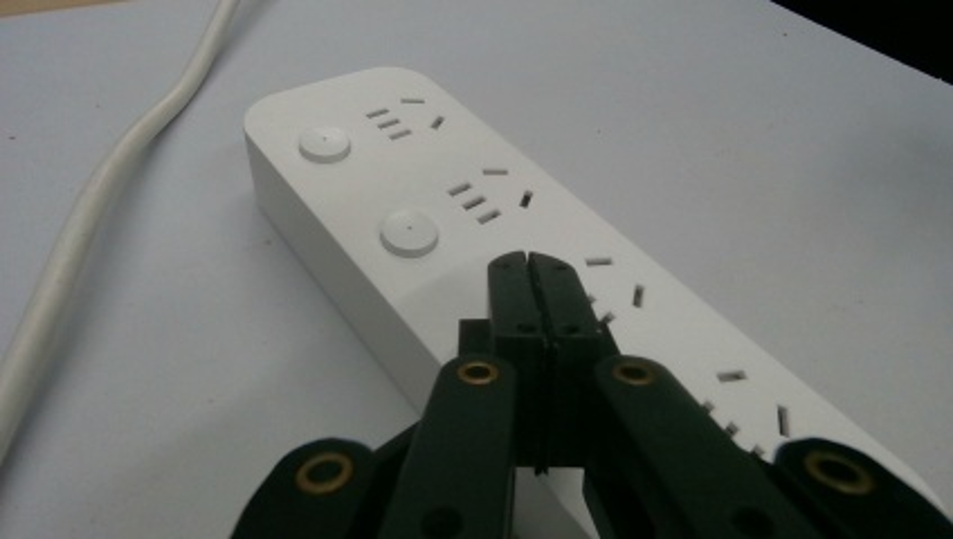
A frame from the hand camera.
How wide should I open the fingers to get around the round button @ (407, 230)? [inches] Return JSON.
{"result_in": 0.6}

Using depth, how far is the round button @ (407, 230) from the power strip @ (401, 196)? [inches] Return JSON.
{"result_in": 0.6}

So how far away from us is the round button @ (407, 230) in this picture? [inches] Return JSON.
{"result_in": 4.8}

